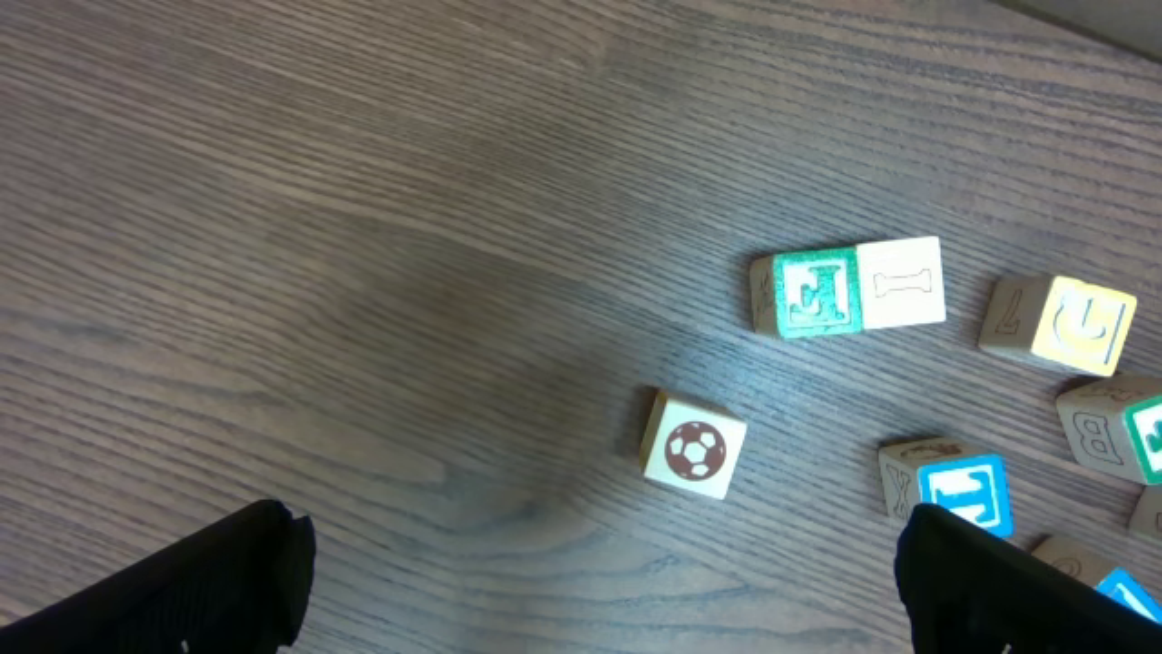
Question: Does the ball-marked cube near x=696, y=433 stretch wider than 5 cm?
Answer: Nope

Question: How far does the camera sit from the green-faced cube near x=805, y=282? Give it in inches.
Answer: About 8.2 in from the camera.

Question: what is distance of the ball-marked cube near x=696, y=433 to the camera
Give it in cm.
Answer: 21.0 cm.

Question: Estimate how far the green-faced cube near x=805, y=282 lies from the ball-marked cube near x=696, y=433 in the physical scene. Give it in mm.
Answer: approx 66 mm

